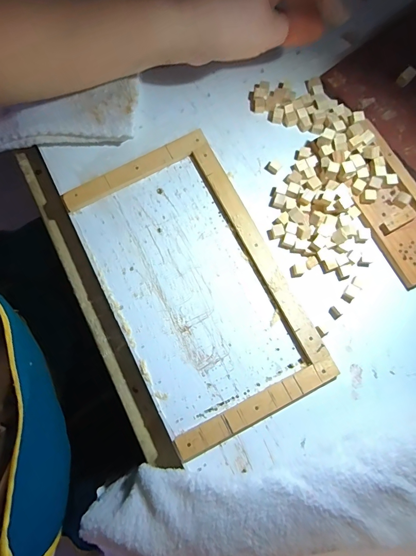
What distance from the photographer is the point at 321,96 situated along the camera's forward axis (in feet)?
1.14

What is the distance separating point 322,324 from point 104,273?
0.686ft

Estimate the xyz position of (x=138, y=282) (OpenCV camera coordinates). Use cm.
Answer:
(-6.6, 0.4, 32.4)

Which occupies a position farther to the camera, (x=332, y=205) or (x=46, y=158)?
(x=46, y=158)

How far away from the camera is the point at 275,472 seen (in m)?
0.25

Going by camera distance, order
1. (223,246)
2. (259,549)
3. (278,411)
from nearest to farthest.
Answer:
(259,549) → (278,411) → (223,246)

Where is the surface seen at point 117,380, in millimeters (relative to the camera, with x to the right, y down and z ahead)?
(-87, 98, 325)

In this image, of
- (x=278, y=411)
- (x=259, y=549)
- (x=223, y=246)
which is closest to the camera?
(x=259, y=549)

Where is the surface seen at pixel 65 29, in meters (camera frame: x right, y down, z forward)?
(-0.104, -0.181, 0.247)

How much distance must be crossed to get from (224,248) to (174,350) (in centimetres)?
10.7

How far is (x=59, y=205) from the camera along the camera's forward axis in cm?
35.9

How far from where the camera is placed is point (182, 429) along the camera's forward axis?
297 millimetres

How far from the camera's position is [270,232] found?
332 mm

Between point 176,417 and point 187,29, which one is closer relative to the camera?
point 187,29

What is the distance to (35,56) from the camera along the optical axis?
254 mm

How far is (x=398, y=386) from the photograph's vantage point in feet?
0.97

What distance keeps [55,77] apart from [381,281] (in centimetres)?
33.6

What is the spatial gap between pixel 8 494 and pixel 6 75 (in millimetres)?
297

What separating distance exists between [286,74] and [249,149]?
9.6 cm

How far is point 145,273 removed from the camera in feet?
1.07

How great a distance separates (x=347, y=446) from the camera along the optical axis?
26.0 cm

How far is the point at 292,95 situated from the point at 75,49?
0.21 meters
